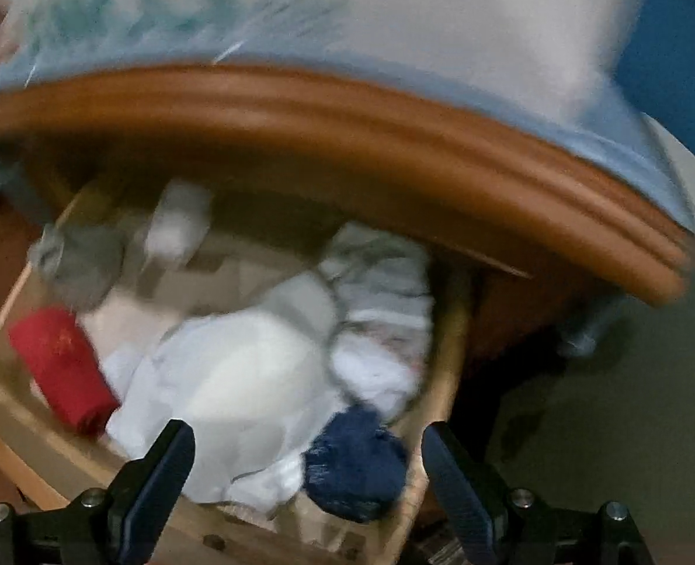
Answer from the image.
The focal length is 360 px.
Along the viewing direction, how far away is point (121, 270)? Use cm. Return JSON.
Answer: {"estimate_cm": 29.2}
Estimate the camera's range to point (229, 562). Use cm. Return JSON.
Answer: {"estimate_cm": 12.8}
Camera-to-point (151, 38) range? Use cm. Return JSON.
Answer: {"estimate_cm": 11.2}
